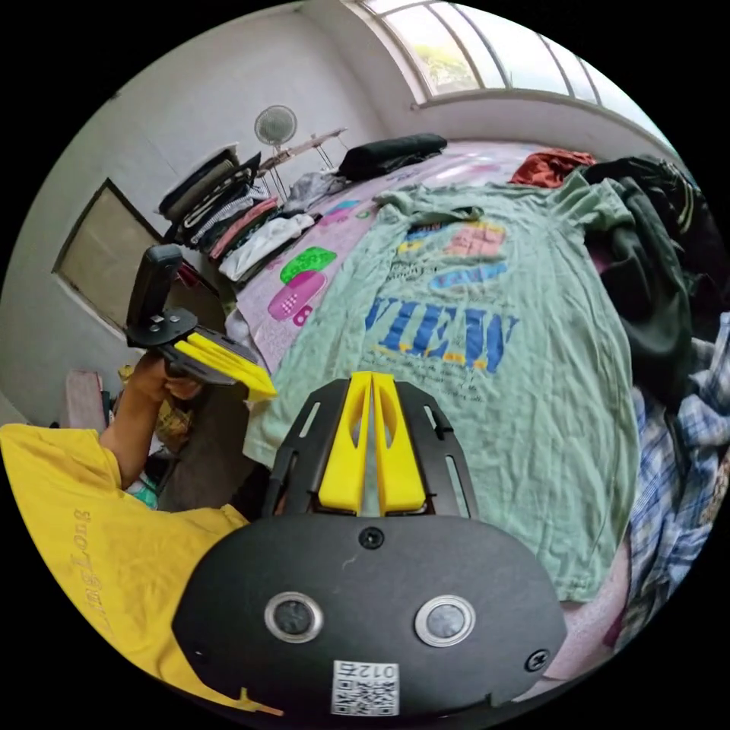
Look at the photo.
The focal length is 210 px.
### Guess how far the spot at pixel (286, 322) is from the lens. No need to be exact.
45 cm.

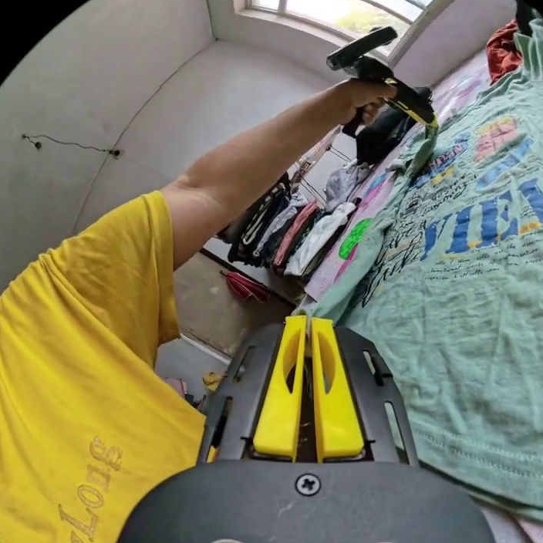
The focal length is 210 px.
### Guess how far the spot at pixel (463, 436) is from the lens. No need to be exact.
8 cm.

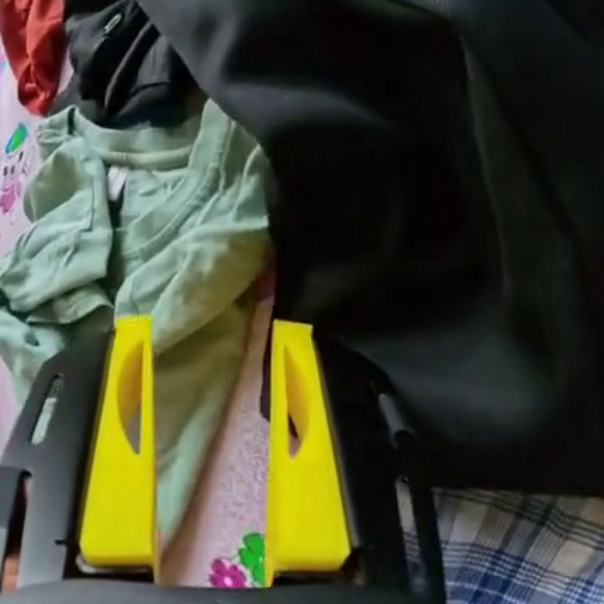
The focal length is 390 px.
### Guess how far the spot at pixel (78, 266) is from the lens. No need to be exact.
30 cm.

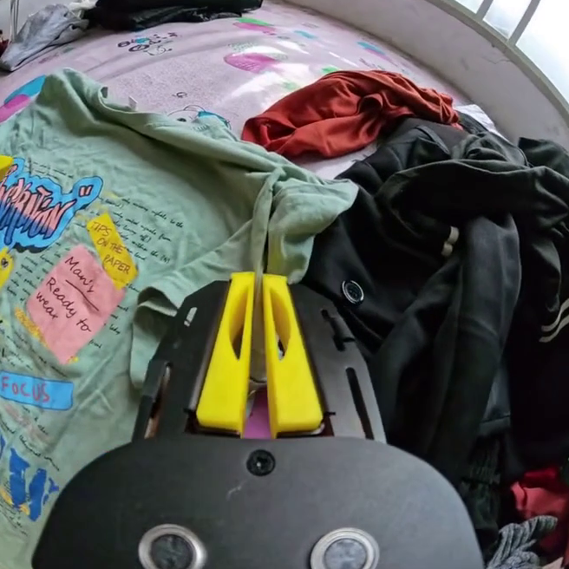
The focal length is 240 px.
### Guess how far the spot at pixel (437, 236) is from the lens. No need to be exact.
25 cm.

